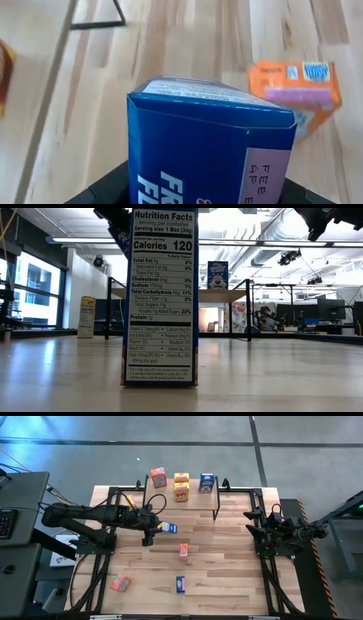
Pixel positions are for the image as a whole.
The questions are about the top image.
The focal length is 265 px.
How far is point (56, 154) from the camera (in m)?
0.379
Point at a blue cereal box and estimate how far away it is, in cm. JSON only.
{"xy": [211, 178], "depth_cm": 6.5}
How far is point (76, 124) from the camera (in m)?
0.392
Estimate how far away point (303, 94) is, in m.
0.222
